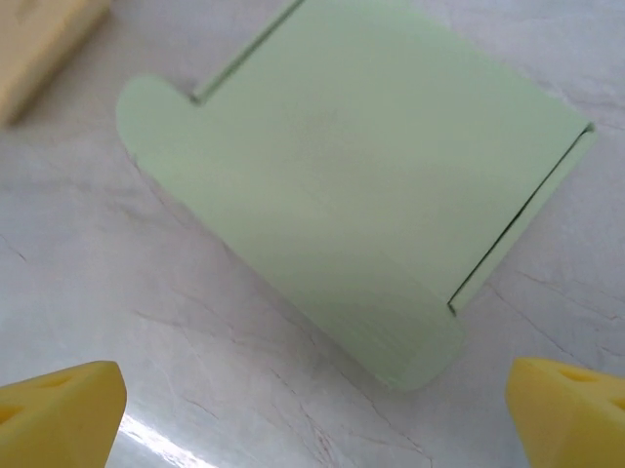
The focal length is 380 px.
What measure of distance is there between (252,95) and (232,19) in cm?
8.8

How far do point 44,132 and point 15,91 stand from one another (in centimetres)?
2.5

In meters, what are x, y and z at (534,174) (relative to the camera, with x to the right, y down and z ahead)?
(0.099, -0.027, 0.166)

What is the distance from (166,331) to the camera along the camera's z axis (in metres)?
0.191

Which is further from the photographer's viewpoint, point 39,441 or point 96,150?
point 96,150

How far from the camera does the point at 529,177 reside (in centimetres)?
16.5

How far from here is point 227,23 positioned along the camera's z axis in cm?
23.1

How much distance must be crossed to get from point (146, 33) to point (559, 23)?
0.806ft

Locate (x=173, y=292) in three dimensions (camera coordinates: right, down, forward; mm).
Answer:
(-69, 29, 196)

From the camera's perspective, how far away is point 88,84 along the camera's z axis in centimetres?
22.5

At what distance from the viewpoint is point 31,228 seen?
8.10 inches

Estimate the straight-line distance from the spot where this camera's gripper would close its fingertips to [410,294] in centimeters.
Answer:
7.4

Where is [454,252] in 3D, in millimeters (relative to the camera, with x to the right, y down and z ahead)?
(61, 7, 159)

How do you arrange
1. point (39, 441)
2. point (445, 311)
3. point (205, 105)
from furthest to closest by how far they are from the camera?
1. point (205, 105)
2. point (445, 311)
3. point (39, 441)

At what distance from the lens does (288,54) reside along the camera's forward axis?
18.2 centimetres

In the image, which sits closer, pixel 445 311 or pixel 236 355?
pixel 445 311

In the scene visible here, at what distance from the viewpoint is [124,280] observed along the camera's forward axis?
7.79 inches

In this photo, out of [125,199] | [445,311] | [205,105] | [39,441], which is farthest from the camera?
[125,199]

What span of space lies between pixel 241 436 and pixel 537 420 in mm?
138

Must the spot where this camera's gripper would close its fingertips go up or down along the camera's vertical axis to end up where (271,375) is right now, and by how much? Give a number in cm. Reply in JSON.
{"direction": "down", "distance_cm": 3.3}

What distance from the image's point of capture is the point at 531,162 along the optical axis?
16.7 centimetres

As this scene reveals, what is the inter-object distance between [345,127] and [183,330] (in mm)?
126

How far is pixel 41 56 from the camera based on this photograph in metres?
0.211

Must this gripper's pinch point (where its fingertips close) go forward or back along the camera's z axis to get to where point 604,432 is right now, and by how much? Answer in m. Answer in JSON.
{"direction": "back", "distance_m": 0.029}

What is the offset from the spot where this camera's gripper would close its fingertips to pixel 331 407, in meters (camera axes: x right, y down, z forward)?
(0.010, 0.046, 0.088)

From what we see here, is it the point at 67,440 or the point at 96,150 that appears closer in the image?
the point at 67,440

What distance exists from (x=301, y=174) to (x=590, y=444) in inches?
5.14
